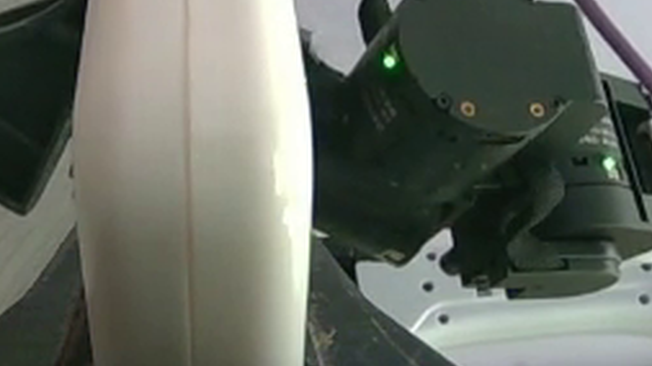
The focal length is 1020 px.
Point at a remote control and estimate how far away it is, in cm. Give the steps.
Location: (194, 259)
Opposite edges: (78, 239), (310, 239)
Span in the image = 310 - 78 = 232 px
Physical span ~ 1.6 cm
Distance from the camera = focal length * physical span / span in the image = 1020 * 1.6 / 232 = 7.0 cm
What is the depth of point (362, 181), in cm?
34.3
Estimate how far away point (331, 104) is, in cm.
33.9
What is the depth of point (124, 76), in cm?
7.2
